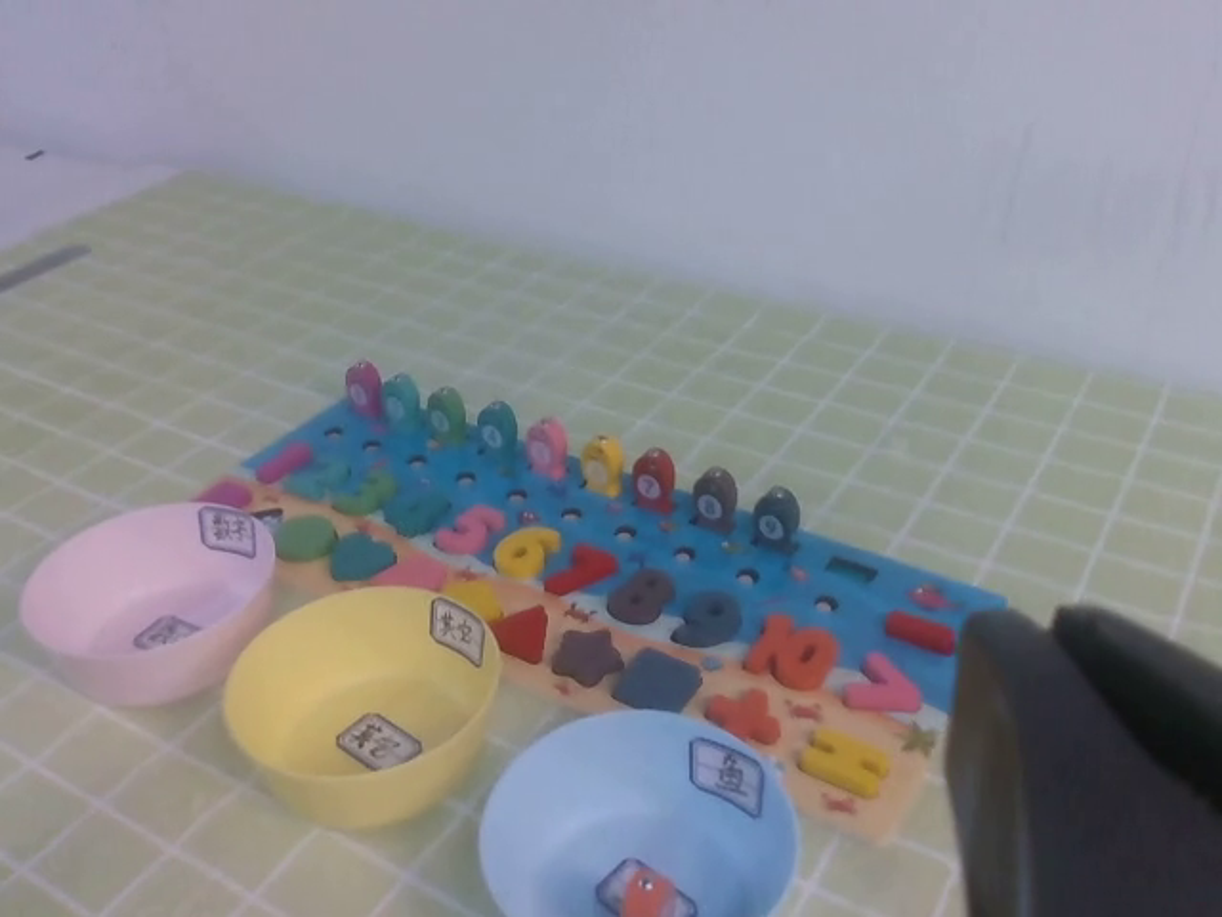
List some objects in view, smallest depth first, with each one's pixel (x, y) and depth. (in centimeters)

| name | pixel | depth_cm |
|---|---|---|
| light blue bowl | [680, 797] | 49.4 |
| small red block | [747, 717] | 52.9 |
| wooden puzzle board | [799, 713] | 53.9 |
| dark blue square block | [653, 679] | 55.4 |
| yellow bowl | [358, 707] | 55.6 |
| small red block | [932, 637] | 57.2 |
| red triangle block | [520, 635] | 58.5 |
| pink bowl | [153, 604] | 62.8 |
| small red block | [590, 564] | 63.0 |
| green oval block | [304, 537] | 66.7 |
| wooden puzzle board | [207, 318] | 93.7 |

